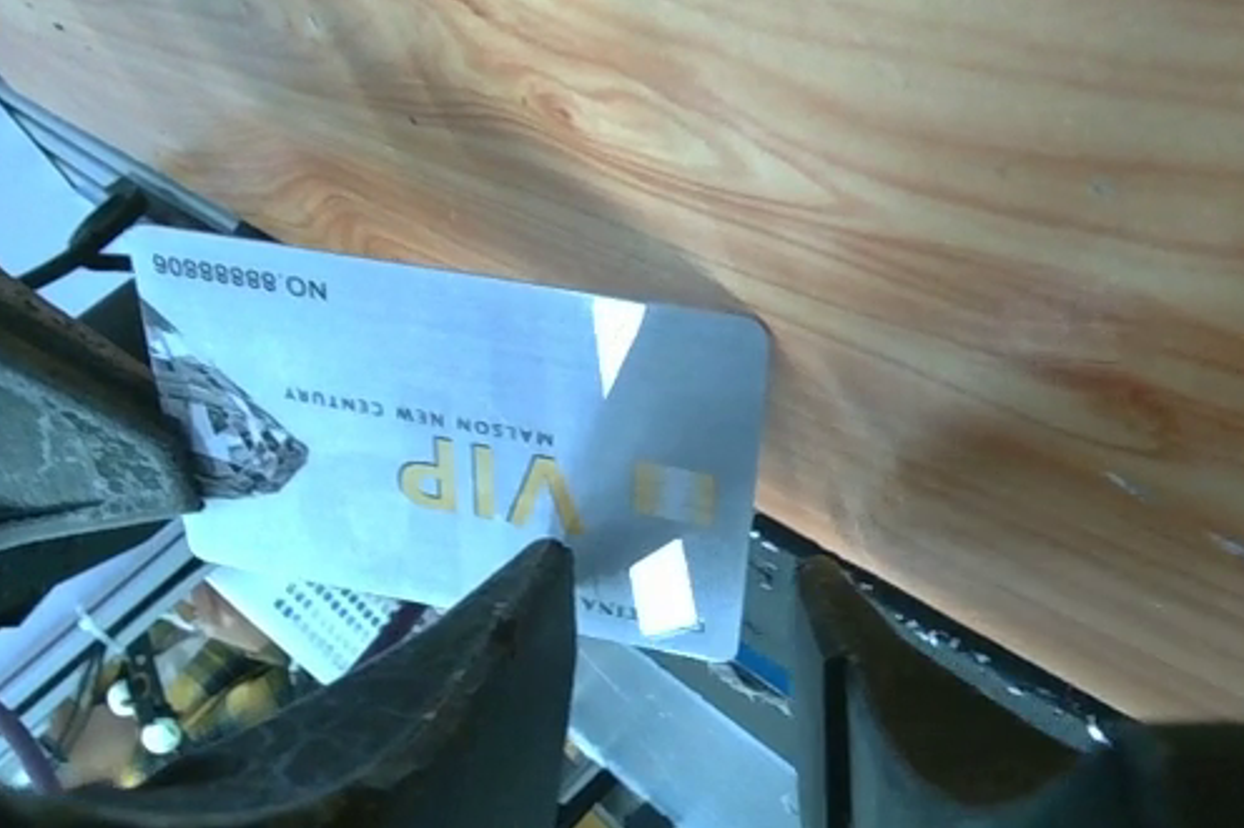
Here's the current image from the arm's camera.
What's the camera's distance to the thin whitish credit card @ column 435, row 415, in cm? Roughly 14.5 centimeters.
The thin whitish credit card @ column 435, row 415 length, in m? around 0.084 meters
